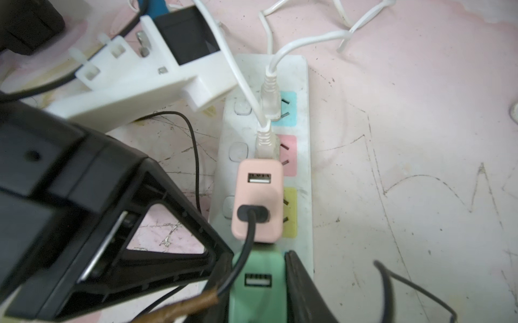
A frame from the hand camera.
Query: If this photo were flipped upside down, would the power strip appear below the green adapter near (258, 292)?
Result: yes
Query: Towing the pink adapter near (259, 185) and the power strip away from the lens together, is the power strip the trailing one?
Result: no
